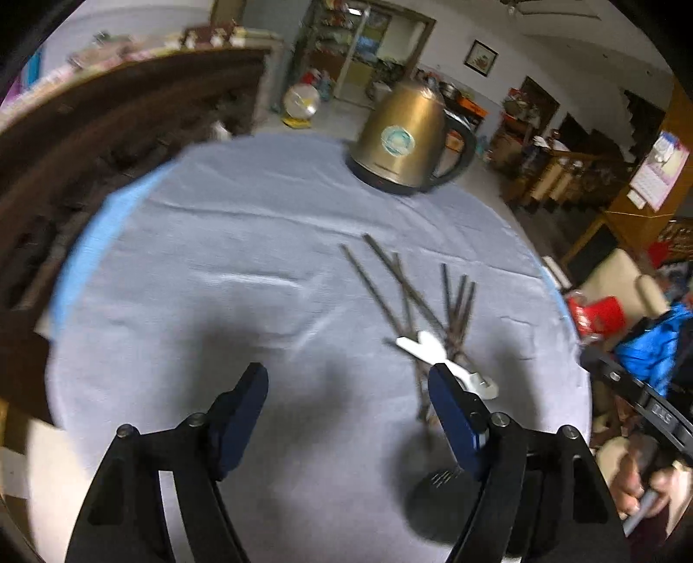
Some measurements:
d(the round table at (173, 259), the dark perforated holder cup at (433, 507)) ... 32.0 cm
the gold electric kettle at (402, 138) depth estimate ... 39.1 cm
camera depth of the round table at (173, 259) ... 22.8 cm
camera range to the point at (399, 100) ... 35.9 cm
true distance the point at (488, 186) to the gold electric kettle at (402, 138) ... 345.7 cm
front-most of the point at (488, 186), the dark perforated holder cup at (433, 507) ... the dark perforated holder cup at (433, 507)
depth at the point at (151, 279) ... 20.6 cm
